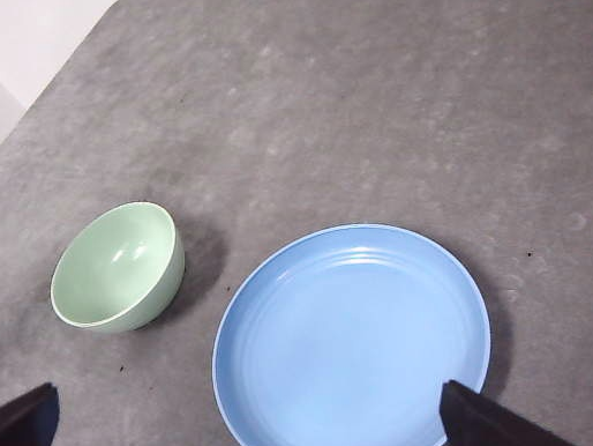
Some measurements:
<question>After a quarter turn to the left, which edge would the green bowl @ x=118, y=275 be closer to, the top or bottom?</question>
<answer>bottom</answer>
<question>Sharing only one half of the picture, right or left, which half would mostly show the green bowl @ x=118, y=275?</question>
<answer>left</answer>
